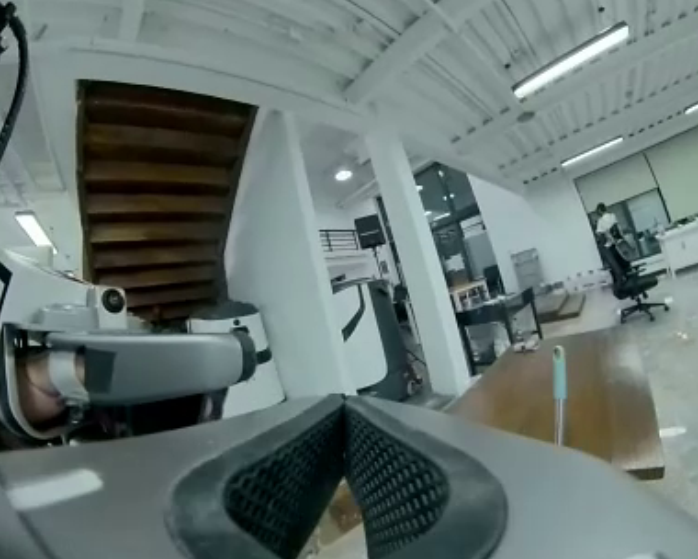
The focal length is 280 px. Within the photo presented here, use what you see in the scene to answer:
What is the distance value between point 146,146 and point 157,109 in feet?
0.916

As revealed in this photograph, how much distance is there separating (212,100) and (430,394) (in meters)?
2.853

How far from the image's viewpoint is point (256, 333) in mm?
2080

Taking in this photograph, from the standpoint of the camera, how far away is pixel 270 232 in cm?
208.7

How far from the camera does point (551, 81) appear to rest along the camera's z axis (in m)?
2.239

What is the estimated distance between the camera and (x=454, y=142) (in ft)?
10.860

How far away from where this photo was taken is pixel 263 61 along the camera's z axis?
4.895 ft

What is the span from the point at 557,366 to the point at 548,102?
3444mm

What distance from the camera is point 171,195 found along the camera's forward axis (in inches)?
79.99

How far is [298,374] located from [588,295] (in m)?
5.978

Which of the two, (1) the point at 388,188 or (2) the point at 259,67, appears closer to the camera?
(2) the point at 259,67

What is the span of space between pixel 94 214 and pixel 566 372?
296.4cm

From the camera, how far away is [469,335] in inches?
101.85

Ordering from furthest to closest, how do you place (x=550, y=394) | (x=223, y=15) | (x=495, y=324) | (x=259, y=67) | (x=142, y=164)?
(x=495, y=324) → (x=142, y=164) → (x=259, y=67) → (x=223, y=15) → (x=550, y=394)

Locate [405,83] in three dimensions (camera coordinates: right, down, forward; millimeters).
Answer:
(508, -1744, 2109)

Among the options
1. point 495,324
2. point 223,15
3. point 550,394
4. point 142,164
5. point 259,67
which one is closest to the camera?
point 550,394

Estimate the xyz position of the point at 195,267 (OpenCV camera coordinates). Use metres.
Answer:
(-1.601, -0.107, 2.673)

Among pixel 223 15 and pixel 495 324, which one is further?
pixel 495 324

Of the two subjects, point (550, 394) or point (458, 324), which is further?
point (458, 324)

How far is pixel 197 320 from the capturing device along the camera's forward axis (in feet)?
6.236

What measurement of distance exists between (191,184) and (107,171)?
0.670 m

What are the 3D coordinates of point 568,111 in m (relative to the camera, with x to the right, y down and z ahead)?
(3.071, -2.274, 2.836)

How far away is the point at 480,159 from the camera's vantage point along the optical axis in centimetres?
383.7
